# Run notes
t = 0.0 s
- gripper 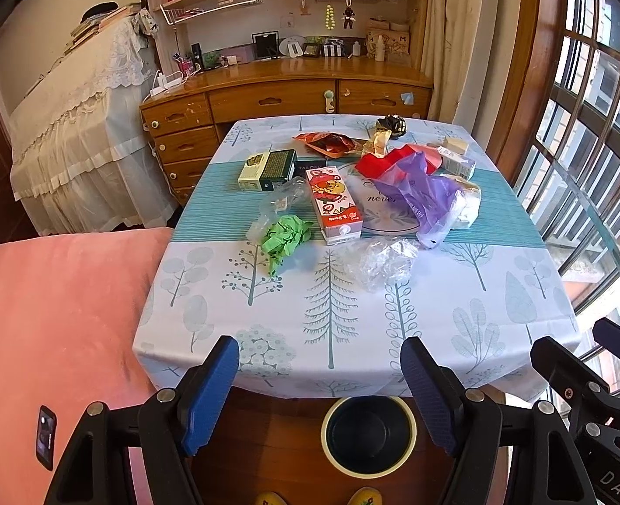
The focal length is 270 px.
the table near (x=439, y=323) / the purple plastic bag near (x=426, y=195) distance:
144 mm
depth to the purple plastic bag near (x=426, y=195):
281 mm
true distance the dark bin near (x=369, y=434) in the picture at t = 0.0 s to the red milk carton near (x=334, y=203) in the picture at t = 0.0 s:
705 mm
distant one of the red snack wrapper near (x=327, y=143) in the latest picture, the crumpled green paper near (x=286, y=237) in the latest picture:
the red snack wrapper
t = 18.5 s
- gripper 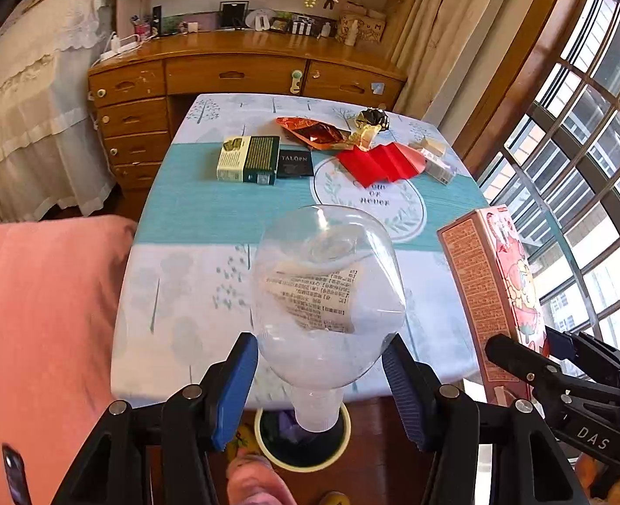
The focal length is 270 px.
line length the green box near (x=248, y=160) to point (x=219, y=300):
213 mm
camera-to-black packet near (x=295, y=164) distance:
423 mm
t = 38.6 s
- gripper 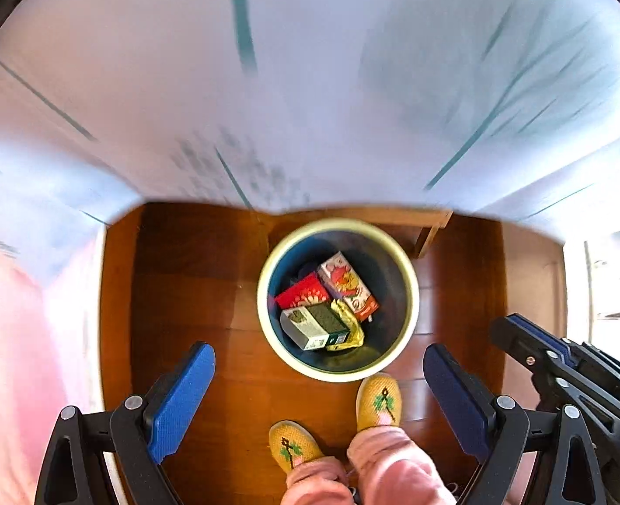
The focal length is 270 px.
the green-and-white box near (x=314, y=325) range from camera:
425 mm
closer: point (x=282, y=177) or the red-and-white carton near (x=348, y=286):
point (x=282, y=177)
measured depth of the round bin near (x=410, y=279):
387 mm
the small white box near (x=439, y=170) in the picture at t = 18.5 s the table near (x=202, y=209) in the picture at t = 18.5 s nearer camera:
the table
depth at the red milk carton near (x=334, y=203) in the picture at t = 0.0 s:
340 mm
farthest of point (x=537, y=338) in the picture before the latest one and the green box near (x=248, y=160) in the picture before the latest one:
the green box near (x=248, y=160) in the picture before the latest one
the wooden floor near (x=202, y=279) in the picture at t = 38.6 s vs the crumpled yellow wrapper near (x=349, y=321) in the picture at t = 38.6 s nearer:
the crumpled yellow wrapper
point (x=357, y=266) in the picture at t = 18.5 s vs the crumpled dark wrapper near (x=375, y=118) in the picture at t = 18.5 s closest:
point (x=357, y=266) in the picture at t = 18.5 s
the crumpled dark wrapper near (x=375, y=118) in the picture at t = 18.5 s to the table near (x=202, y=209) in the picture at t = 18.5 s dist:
397 mm
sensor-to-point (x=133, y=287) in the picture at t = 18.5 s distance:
266 mm
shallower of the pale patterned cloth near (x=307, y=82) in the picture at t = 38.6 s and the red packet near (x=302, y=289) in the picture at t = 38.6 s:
the pale patterned cloth
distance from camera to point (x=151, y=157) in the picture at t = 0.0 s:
1124 mm
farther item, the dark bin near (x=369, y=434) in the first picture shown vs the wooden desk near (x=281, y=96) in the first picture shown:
the wooden desk
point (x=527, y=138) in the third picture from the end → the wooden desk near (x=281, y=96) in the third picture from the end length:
811 mm
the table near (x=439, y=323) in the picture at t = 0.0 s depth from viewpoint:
258 mm
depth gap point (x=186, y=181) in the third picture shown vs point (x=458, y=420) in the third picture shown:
60 mm
